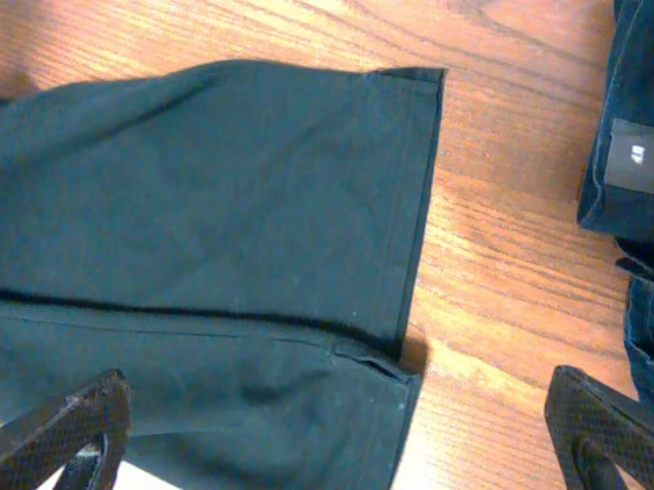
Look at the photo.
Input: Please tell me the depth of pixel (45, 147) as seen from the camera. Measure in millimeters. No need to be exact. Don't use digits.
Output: three hundred thirty-eight millimetres
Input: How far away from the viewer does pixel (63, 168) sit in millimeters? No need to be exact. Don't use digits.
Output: three hundred thirty-four millimetres
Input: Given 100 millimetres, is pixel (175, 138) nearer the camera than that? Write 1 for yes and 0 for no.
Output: 0
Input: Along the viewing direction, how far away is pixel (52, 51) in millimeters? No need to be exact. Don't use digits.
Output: three hundred fifty millimetres
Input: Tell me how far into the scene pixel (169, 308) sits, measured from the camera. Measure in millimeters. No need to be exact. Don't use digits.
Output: three hundred seven millimetres
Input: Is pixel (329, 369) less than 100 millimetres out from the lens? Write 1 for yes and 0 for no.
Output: 0
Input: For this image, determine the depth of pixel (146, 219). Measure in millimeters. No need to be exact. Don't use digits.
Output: three hundred eighteen millimetres
